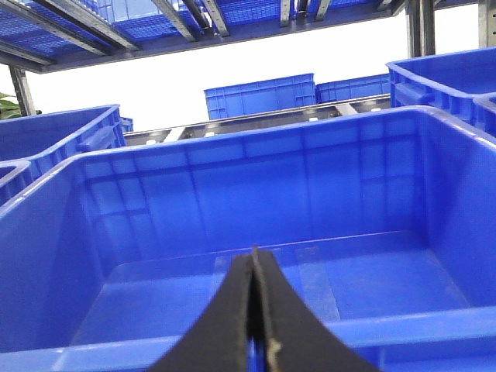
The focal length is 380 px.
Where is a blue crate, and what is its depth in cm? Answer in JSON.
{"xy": [288, 92], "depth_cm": 140.7}
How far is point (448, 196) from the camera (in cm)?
38.1
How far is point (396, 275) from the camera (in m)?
0.41
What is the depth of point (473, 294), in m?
0.35
